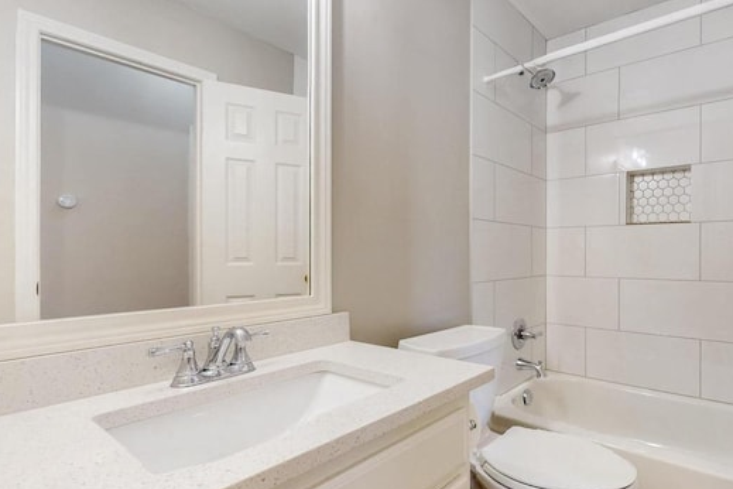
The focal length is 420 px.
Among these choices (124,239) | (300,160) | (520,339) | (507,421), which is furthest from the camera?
(520,339)

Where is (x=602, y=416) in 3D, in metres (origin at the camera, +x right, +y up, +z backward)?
(1.19, -0.86, -2.02)

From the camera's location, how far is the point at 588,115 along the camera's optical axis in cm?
219

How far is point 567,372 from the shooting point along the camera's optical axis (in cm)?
224

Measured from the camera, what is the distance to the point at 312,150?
1235mm

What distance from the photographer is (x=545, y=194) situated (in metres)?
2.34

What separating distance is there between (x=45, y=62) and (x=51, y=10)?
0.33ft

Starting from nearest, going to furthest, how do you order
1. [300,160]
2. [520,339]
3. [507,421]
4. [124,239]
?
1. [124,239]
2. [300,160]
3. [507,421]
4. [520,339]

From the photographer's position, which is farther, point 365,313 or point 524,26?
point 524,26

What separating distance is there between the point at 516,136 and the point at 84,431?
2.00 meters

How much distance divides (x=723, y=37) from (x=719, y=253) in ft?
3.19

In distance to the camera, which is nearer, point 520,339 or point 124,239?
point 124,239

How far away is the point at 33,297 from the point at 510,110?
1.93 m

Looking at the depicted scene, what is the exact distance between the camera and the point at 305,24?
1.25 m

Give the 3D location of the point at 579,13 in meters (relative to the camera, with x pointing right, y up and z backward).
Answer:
(1.10, 1.18, -2.12)

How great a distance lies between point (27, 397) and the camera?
2.50ft

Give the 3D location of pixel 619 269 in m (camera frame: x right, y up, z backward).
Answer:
(1.30, -0.13, -2.08)

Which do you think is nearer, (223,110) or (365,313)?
(223,110)

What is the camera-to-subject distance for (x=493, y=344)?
55.4 inches

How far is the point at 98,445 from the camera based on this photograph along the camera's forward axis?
61 centimetres

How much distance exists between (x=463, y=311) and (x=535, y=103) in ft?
4.15

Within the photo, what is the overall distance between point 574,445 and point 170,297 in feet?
4.07

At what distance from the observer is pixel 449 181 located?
1676mm
